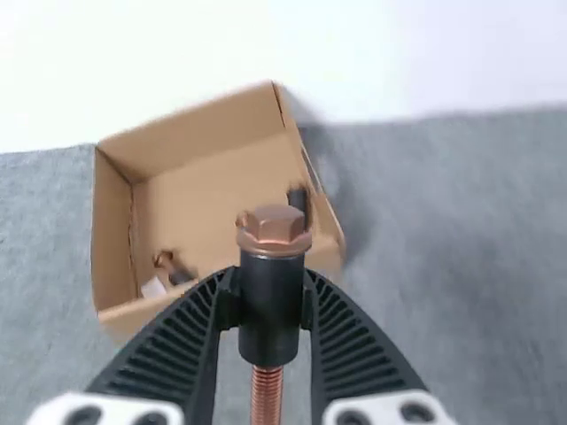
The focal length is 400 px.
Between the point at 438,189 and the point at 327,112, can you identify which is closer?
the point at 438,189

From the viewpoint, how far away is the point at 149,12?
0.35 metres

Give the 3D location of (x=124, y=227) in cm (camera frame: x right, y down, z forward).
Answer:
(-16.4, 1.4, 39.4)

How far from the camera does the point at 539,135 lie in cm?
39.2

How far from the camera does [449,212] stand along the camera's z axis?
1.190 feet

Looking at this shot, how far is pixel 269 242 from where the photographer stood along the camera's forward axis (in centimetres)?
11.3

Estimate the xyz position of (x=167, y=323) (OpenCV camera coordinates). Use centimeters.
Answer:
(-3.1, 2.8, 10.0)

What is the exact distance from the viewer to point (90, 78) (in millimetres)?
411

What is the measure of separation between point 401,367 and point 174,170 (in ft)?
1.30

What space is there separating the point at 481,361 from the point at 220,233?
0.810 ft

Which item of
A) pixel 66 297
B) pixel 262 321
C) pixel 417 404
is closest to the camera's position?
pixel 417 404

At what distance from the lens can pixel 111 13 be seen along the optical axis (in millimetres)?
351

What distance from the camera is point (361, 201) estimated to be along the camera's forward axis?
15.16 inches

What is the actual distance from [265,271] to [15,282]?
0.40m

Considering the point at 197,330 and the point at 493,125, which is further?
the point at 493,125

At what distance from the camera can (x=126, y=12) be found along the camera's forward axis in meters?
0.35

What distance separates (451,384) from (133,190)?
14.06 inches

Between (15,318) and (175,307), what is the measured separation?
363 mm

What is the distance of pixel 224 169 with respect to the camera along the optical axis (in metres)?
0.43

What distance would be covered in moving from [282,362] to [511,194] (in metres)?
0.32

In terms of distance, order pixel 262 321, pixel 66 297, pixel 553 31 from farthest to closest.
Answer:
pixel 66 297 → pixel 553 31 → pixel 262 321

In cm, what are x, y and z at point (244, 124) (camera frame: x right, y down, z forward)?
(-5.0, -9.4, 42.4)

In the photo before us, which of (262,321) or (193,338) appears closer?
(193,338)
